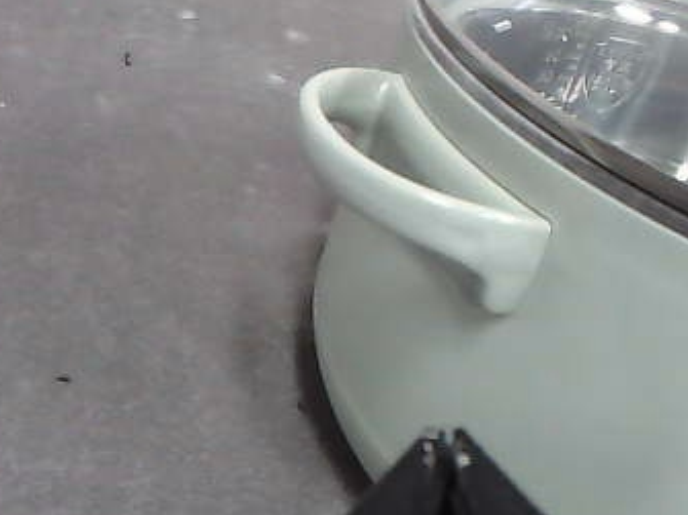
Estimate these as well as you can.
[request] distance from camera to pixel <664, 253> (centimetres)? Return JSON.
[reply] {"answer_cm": 18.3}
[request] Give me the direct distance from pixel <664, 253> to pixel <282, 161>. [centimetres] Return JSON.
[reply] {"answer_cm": 28.2}
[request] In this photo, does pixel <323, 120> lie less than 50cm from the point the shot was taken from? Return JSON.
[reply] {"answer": true}
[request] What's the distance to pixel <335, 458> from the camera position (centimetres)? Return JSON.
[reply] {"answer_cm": 29.5}
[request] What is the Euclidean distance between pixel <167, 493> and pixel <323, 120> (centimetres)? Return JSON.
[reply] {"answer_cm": 12.4}
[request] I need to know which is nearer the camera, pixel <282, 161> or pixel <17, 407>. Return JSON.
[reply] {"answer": "pixel <17, 407>"}
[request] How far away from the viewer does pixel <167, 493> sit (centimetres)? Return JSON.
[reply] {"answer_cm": 27.2}
